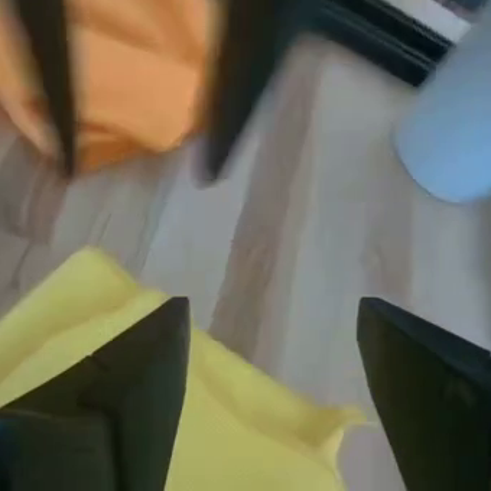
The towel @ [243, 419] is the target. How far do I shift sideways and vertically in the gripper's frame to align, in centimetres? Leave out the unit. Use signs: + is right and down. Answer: [-0.5, 10.2]
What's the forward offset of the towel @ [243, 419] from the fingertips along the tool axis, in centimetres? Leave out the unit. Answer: 7.7
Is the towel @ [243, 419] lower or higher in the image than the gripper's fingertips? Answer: lower
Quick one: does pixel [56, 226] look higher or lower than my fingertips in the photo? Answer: higher
